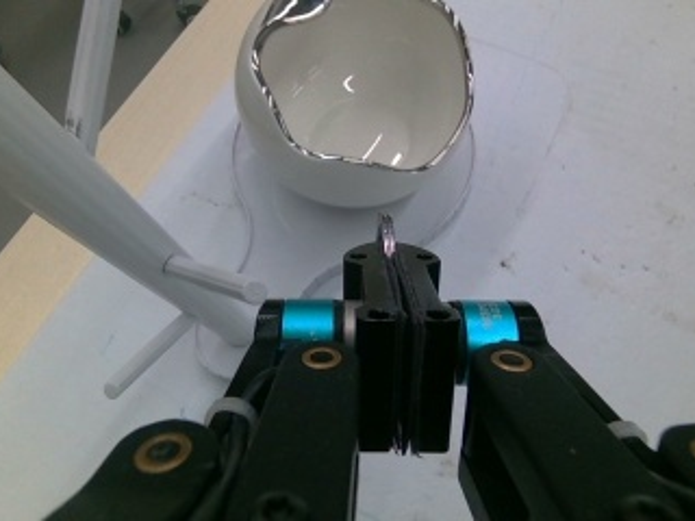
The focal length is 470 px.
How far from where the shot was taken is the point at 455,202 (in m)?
0.31

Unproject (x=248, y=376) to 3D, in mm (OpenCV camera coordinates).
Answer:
(-17, 19, 79)

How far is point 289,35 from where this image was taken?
246mm

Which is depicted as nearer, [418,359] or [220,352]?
[418,359]

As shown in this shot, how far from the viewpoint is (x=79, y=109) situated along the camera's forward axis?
11.4 centimetres

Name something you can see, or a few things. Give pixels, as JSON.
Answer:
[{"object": "thin metal ring", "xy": [385, 231]}]

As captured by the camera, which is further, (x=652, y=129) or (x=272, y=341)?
(x=652, y=129)

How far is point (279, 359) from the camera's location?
87mm

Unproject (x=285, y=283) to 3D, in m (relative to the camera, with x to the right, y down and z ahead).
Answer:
(-0.038, 0.014, 0.292)

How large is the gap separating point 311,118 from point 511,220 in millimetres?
149

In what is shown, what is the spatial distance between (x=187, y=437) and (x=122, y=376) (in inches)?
5.54

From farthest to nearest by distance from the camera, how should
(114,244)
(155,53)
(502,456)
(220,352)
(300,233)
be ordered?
(155,53) > (300,233) > (220,352) > (114,244) > (502,456)

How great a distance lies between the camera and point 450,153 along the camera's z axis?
0.26 metres

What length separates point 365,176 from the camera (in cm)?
23.9

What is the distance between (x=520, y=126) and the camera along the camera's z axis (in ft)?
1.11

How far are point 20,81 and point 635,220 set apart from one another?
1394 mm

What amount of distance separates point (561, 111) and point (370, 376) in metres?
0.33

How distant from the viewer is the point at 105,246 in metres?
0.14
